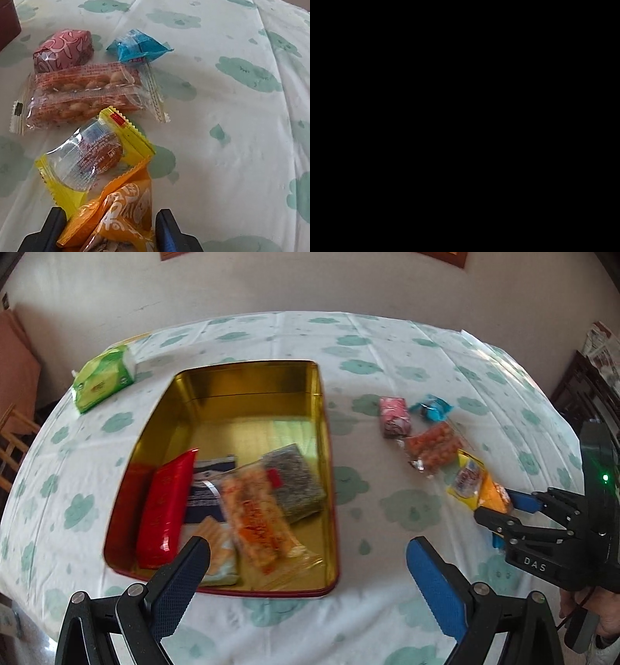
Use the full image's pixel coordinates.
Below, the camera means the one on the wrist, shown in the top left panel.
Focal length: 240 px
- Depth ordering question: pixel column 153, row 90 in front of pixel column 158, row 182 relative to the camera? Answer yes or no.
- no
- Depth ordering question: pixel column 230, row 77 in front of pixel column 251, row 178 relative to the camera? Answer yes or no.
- no
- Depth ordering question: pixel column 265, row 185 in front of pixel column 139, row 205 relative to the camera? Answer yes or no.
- no
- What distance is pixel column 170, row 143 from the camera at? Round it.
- about 16 centimeters
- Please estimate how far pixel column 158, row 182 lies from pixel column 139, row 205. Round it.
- about 4 centimeters
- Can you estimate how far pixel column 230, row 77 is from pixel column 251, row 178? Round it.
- about 10 centimeters
